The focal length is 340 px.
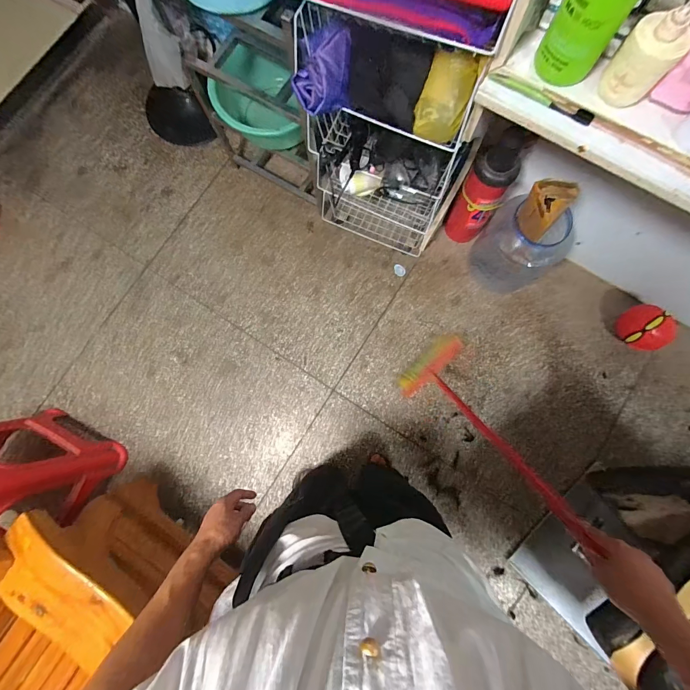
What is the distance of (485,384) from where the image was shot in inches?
48.63

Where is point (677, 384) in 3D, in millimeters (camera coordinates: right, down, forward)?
(1205, 143, 1238)

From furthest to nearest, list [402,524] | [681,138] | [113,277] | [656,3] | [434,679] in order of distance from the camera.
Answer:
[113,277]
[681,138]
[656,3]
[402,524]
[434,679]

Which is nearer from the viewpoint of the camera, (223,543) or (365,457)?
(223,543)

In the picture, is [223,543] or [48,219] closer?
[223,543]

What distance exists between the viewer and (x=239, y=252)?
4.462 ft

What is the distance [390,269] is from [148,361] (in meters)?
0.987

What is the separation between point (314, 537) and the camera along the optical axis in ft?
1.324

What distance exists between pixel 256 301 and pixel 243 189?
0.478 m

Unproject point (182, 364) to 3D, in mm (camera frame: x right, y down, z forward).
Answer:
(-614, 73, 1293)

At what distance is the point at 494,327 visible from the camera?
1.272 meters

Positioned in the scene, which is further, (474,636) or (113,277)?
(113,277)

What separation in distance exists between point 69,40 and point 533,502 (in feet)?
8.980

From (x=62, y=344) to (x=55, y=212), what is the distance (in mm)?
562

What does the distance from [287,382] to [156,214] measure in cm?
87.9

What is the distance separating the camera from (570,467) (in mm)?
1199

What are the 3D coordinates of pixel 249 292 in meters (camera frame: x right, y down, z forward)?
(-0.371, -0.205, 1.324)

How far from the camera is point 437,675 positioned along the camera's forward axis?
7.01 inches

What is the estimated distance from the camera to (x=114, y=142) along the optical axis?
1.473 metres

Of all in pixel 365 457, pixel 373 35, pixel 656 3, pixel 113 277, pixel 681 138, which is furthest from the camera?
pixel 113 277

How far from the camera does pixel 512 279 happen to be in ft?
4.144

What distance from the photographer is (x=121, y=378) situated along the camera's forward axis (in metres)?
1.281

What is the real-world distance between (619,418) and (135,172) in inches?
83.21
